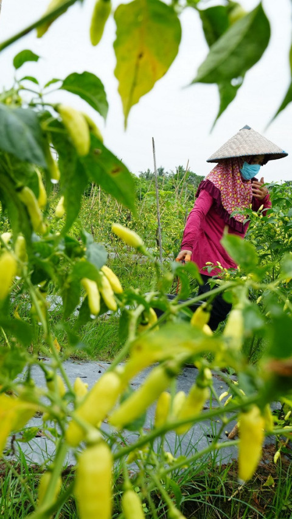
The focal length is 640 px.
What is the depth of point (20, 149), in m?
1.342
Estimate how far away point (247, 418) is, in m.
1.334
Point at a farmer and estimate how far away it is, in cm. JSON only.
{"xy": [224, 202], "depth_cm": 355.7}
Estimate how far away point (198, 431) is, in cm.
260.6
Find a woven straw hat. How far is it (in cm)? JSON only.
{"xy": [247, 146], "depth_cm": 364.8}
